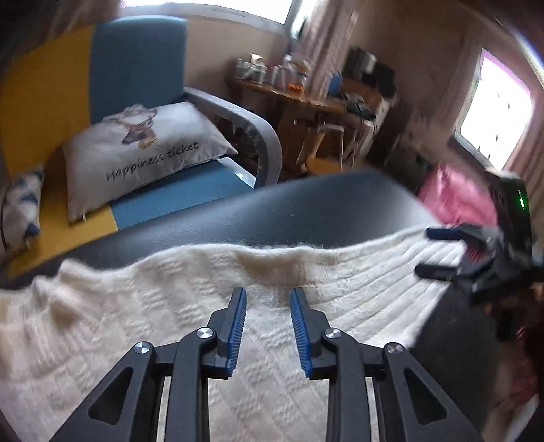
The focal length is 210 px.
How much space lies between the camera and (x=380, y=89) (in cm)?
153.7

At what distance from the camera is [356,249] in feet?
0.722

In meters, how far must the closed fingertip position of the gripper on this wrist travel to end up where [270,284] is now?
0.030

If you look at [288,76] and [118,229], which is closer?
[118,229]

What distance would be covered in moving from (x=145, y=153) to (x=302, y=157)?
31.27 inches

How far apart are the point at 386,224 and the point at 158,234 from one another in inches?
12.04

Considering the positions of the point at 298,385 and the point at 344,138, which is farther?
the point at 344,138

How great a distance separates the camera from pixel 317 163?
1054mm

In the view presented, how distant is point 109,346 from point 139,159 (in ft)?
1.602

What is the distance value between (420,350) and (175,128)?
687 millimetres

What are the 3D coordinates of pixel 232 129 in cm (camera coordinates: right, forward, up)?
(-21.2, 110.1, 63.2)

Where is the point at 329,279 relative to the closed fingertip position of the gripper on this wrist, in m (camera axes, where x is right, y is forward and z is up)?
(0.056, 0.051, -0.004)

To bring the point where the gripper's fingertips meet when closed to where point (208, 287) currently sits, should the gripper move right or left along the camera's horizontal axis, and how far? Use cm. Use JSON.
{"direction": "left", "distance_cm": 4.3}

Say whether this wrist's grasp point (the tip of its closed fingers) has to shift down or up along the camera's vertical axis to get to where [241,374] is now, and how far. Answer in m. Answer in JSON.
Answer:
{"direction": "down", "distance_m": 0.054}

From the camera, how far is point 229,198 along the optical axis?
0.791 feet

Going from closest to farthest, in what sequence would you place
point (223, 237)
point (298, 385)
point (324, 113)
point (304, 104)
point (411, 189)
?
point (298, 385), point (223, 237), point (304, 104), point (324, 113), point (411, 189)

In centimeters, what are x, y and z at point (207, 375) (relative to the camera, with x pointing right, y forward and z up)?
(-2.3, 6.3, -5.2)

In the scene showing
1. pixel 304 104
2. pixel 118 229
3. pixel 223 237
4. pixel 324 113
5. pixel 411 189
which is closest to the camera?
pixel 223 237

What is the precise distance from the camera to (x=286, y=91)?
82.8cm

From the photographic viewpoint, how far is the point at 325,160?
110.0 centimetres

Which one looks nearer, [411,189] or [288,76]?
[288,76]

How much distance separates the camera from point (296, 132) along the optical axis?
3.012 ft

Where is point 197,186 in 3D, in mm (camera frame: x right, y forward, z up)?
(-187, 516, 131)

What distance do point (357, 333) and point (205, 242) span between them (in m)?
0.158

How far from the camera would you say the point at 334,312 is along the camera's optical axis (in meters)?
0.162

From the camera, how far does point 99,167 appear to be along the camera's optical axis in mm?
370

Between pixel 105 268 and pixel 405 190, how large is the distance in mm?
563
